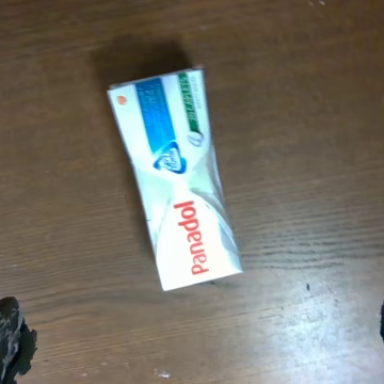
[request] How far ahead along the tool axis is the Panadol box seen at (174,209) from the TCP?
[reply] ~9.8 centimetres
